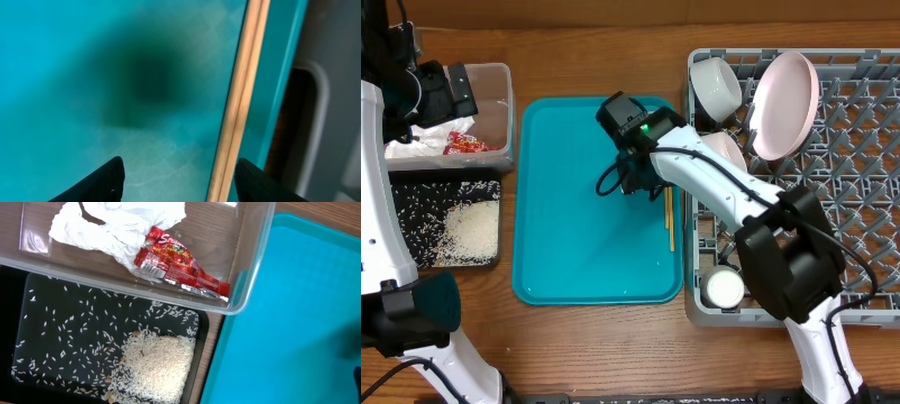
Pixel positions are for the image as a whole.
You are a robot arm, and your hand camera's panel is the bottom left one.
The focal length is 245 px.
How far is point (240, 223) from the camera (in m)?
0.349
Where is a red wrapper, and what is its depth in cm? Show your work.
Location: (181, 264)
Opposite edges: (144, 245), (219, 297)
Span in the image = √((219 − 144)² + (297 − 245)²) = 91 px
Real span ≈ 11.9 cm
Distance from the camera = focal length × real span ÷ span in the image = 245 × 11.9 ÷ 91 = 32.0 cm
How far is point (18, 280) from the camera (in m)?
0.327
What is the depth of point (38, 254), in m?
0.323
